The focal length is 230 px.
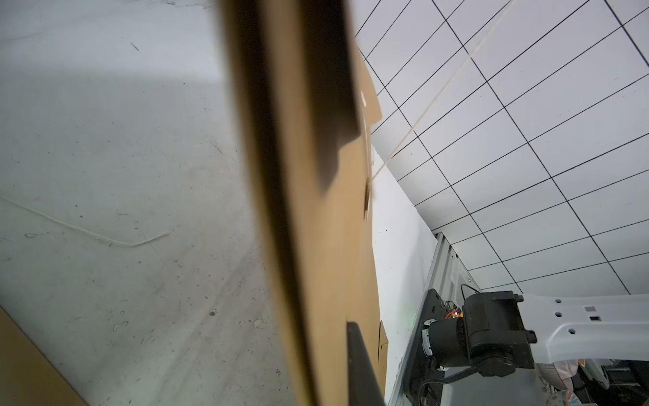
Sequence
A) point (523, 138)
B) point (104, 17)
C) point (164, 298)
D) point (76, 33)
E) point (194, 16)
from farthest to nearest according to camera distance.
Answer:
point (523, 138) > point (194, 16) > point (104, 17) > point (76, 33) > point (164, 298)

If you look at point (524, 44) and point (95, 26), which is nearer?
point (95, 26)

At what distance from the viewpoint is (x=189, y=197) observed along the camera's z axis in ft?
0.775

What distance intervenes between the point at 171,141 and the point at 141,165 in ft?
0.137

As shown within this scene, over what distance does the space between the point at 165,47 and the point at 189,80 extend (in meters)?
0.050

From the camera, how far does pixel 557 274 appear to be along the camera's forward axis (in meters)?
0.513

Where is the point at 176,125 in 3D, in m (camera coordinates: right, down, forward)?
(-0.184, -0.085, 0.262)

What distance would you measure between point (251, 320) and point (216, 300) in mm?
38

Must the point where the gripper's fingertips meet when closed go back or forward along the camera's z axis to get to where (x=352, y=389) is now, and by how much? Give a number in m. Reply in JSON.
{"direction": "back", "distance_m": 0.033}

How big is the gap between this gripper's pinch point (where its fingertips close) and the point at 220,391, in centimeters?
16.2

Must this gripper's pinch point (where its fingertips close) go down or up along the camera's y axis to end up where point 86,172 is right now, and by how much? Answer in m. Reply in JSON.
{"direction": "up", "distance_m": 0.076}

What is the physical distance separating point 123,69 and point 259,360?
1.056 ft

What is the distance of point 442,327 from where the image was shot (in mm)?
358

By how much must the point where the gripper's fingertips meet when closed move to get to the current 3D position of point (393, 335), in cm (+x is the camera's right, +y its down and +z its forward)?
(8.7, 13.5, 24.8)

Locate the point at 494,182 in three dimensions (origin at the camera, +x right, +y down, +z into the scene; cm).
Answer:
(35.4, -4.5, 51.1)

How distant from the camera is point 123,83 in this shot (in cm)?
24.3

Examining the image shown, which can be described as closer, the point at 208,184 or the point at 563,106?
the point at 208,184

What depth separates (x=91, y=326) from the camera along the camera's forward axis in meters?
0.158

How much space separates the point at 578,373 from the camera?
0.549m

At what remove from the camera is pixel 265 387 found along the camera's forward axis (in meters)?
0.208

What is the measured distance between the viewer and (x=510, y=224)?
52.3 centimetres

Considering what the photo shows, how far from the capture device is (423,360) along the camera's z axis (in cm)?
35.4

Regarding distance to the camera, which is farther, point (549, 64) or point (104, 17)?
point (549, 64)

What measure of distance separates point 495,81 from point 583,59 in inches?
4.74

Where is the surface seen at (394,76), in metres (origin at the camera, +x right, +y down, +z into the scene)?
(0.138, -0.282, 0.536)

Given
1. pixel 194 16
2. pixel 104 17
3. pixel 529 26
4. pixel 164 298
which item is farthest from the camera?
pixel 529 26

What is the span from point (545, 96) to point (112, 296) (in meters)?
0.654
